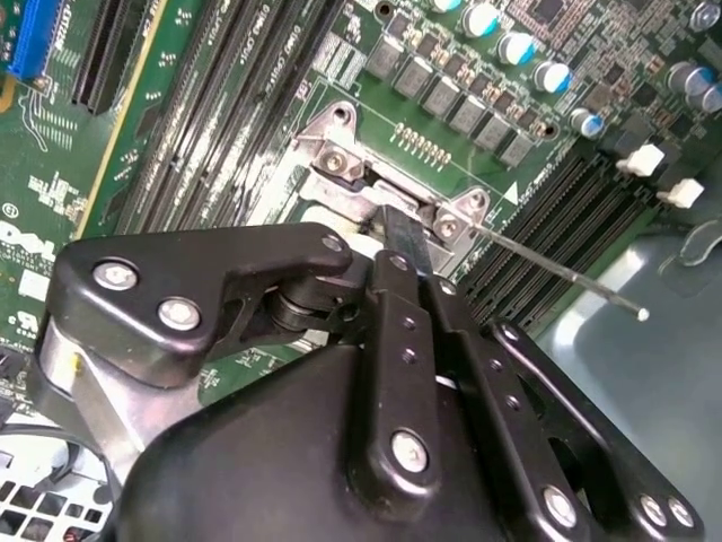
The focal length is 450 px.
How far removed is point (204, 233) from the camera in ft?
0.29

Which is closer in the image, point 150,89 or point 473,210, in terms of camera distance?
point 150,89

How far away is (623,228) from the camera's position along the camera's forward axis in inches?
6.48

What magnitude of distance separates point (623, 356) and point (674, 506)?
0.269 ft

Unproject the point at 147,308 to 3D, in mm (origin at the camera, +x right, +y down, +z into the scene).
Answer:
(-32, 6, 66)

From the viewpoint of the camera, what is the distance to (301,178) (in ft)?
0.50

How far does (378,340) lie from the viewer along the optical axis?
84mm

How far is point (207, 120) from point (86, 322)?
0.303 feet

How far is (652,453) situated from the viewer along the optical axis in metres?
0.14

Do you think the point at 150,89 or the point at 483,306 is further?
the point at 483,306

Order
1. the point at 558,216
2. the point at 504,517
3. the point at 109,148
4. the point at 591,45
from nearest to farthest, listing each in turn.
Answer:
1. the point at 504,517
2. the point at 109,148
3. the point at 591,45
4. the point at 558,216

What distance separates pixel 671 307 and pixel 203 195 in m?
0.16

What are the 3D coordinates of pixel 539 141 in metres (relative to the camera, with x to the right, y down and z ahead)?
(0.061, -0.043, 0.149)

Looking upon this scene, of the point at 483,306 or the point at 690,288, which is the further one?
the point at 483,306

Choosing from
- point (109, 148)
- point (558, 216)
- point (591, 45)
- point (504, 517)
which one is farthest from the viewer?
point (558, 216)

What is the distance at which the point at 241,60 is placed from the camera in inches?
5.18

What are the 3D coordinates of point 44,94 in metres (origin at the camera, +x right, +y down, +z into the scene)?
(-0.097, -0.054, 0.136)

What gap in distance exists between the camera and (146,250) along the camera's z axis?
77 millimetres

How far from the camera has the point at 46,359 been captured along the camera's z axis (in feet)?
0.23

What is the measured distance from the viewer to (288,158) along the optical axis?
148 millimetres

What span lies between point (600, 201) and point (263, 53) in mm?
124

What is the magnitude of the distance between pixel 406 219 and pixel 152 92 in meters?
0.08

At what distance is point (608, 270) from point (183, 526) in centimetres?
17.5
